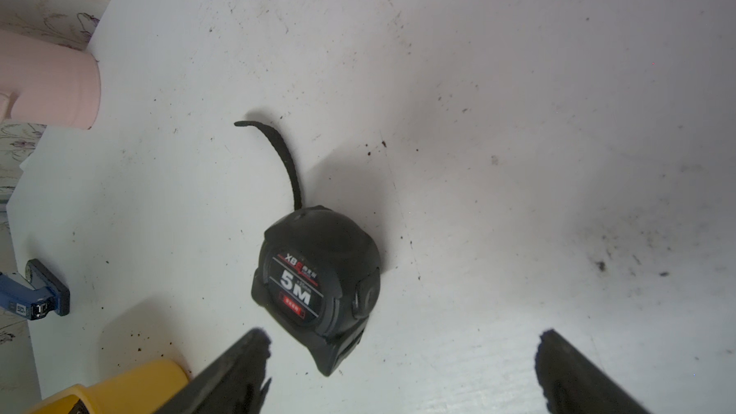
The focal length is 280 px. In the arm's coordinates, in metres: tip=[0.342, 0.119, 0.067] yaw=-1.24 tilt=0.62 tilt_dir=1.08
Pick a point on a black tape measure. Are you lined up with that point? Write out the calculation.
Black tape measure: pixel (316, 284)
Where the gripper would land if lowered straight down: (446, 284)
Error right in the picture ≈ -0.056 m
Error up in the picture ≈ 0.004 m
Picture right, in the arm's axes = (cos(yaw), sin(yaw)) = (cos(-1.24), sin(-1.24)) = (0.325, -0.946)
Picture up, in the arm's axes = (-sin(yaw), cos(yaw)) = (0.946, 0.325)
Move = error right * picture right + error up * picture up = -0.056 * (0.325, -0.946) + 0.004 * (0.946, 0.325) = (-0.014, 0.054) m
New position = tip + move = (0.342, 0.119) + (-0.014, 0.054) = (0.328, 0.173) m
Distance to move = sqrt((-0.014)^2 + 0.054^2) = 0.056 m
Lined up (within 0.02 m)? 0.056 >= 0.02, so no
